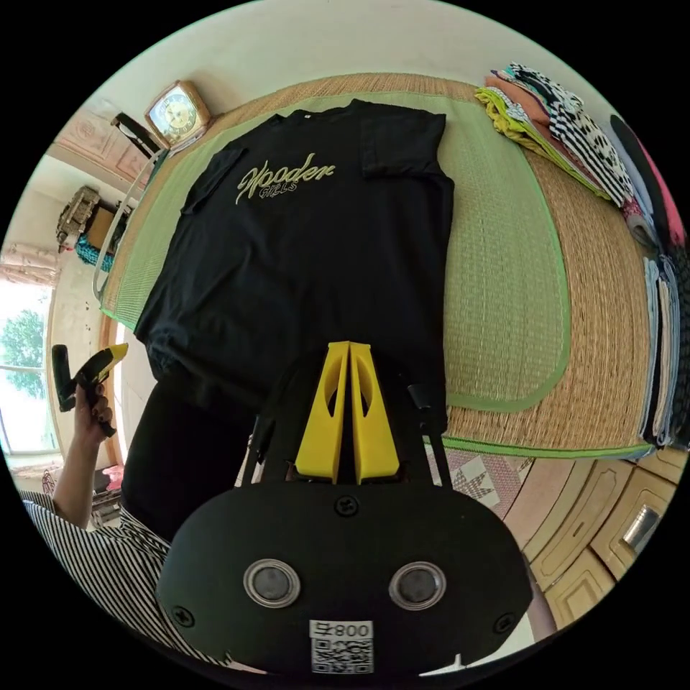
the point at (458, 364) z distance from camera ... 19.1 cm.
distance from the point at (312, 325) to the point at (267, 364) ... 7.4 cm.
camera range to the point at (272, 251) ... 25.8 cm.
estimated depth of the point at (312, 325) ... 23.1 cm.
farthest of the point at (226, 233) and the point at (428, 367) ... The point at (226, 233).
